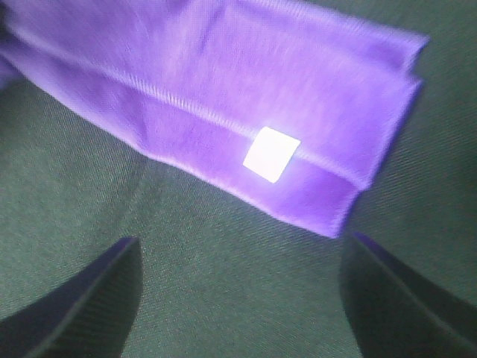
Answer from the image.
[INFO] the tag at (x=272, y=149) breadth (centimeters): 3
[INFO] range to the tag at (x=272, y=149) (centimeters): 25
